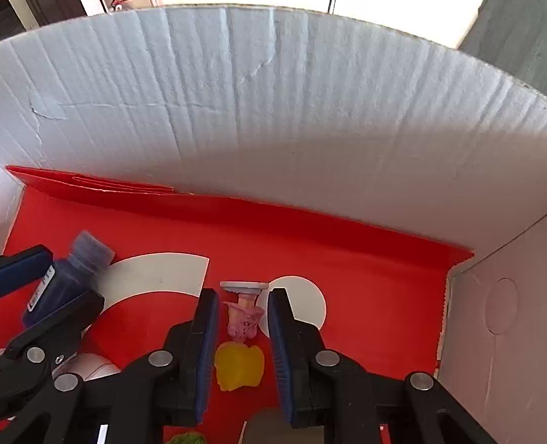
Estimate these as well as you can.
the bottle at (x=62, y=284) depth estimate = 12.1 cm.
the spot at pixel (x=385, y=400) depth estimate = 6.5 cm.
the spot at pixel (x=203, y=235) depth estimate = 14.6 cm.
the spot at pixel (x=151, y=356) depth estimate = 7.3 cm.
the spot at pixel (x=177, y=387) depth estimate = 6.8 cm.
